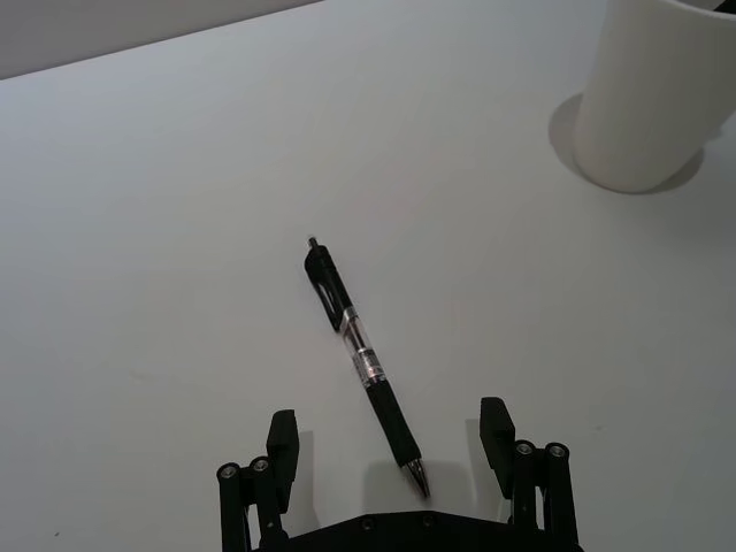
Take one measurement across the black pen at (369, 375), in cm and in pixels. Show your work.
True size ≈ 14.2 cm
Edge pixels: (308, 241), (425, 497)
Size in the image = √((425 - 308)² + (497 - 241)²) = 281 px
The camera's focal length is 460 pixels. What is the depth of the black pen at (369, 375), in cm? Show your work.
Distance = focal length × true size / size in the image = 460 × 14.2 / 281 = 23.2 cm
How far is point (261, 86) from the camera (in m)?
0.33
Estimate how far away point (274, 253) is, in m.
0.26
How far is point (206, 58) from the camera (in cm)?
35.0
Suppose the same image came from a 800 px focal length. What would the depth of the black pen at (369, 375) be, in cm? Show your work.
Distance = focal length × true size / size in the image = 800 × 14.2 / 281 = 40.4 cm
